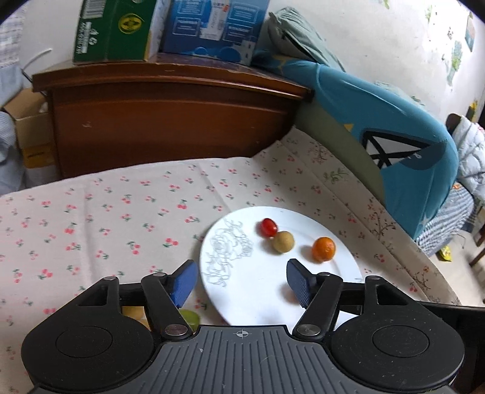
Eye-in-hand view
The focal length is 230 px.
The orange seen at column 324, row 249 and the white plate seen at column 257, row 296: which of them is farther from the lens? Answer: the orange
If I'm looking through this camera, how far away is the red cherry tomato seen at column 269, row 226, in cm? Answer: 28.6cm
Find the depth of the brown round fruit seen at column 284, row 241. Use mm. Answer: 268mm
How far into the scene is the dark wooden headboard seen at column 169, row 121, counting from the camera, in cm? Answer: 33.7cm
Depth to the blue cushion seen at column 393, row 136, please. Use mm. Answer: 258mm
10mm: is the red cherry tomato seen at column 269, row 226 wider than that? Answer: yes
